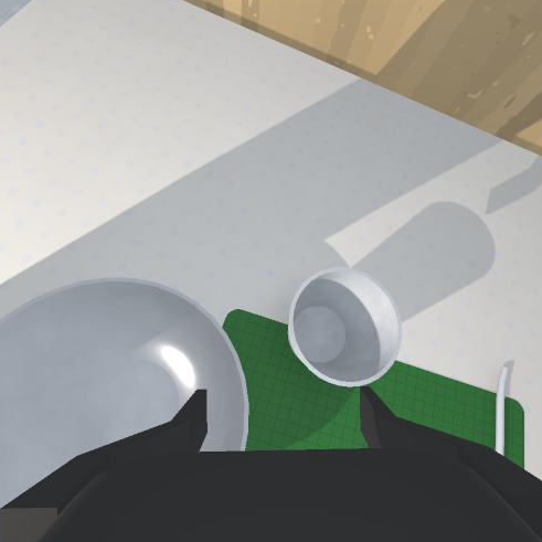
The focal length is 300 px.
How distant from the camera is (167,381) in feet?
0.867

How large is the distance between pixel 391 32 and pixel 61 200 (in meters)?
0.442

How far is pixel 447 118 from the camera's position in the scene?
398mm

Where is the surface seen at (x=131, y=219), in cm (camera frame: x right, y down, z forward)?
(-13.9, -5.3, 30.8)

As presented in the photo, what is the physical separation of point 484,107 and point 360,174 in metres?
0.238

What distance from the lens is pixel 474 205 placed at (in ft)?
1.181

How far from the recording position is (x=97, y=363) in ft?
0.857

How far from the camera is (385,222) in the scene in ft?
1.113

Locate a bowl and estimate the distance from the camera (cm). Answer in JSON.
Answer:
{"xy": [92, 384], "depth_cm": 25.8}

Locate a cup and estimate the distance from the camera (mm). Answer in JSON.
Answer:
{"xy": [344, 327], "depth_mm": 293}

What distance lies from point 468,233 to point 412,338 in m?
0.152

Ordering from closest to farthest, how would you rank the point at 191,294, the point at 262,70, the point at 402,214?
the point at 191,294
the point at 402,214
the point at 262,70

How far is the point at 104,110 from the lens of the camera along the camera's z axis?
1.118ft

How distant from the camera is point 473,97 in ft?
1.332

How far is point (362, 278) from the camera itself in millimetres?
231

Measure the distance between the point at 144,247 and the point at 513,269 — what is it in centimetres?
40.9

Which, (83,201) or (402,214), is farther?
(402,214)

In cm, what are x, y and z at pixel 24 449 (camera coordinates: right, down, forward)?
(-17.5, 12.7, 22.8)
